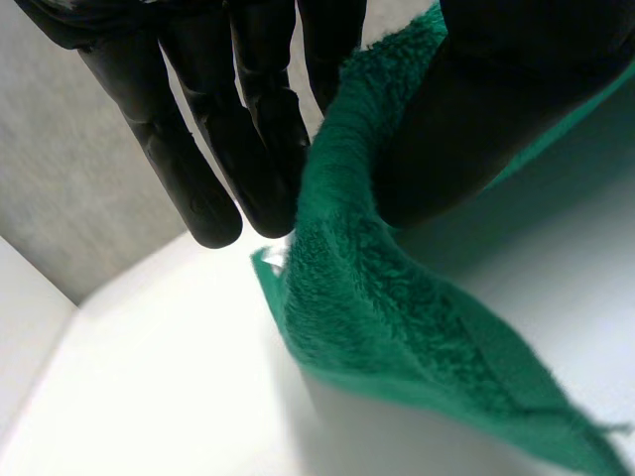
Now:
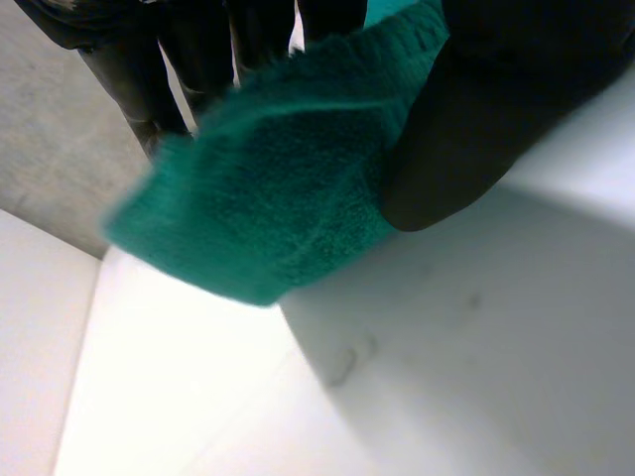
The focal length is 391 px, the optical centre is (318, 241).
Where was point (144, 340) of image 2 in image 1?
[89, 418]
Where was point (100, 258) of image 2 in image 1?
[77, 305]
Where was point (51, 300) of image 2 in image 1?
[18, 343]
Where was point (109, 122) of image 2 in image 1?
[129, 192]
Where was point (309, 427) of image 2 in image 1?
out of view
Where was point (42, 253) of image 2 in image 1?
[27, 291]
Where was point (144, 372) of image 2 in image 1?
[78, 453]
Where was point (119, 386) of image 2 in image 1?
[51, 458]
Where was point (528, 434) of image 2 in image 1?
out of view
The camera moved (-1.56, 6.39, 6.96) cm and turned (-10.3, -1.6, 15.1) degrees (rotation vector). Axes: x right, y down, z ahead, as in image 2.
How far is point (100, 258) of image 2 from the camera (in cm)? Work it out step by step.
In image 1: (77, 305)
Lens distortion: small
Corrected for the turn = (77, 305) rotated by (10.3, 1.6, -15.1) degrees = (113, 291)
Disparity in y = 291 - 258 = 33 px
Pixels from centre = 291 - 241 = 50 px
Depth = (focal length * move down - pixels from centre * move ahead) / disparity = (391 * 6.39 - 50 * 6.96) / 33 = (2498.49 - 348) / 33 = 2150.49 / 33 = 65.2 cm
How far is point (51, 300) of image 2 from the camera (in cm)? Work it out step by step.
In image 1: (18, 343)
Lens distortion: small
Corrected for the turn = (18, 343) rotated by (10.3, 1.6, -15.1) degrees = (73, 338)
Disparity in y = 338 - 300 = 38 px
Pixels from centre = 338 - 241 = 97 px
Depth = (focal length * move down - pixels from centre * move ahead) / disparity = (391 * 6.39 - 97 * 6.96) / 38 = (2498.49 - 675.12) / 38 = 1823.37 / 38 = 48.0 cm
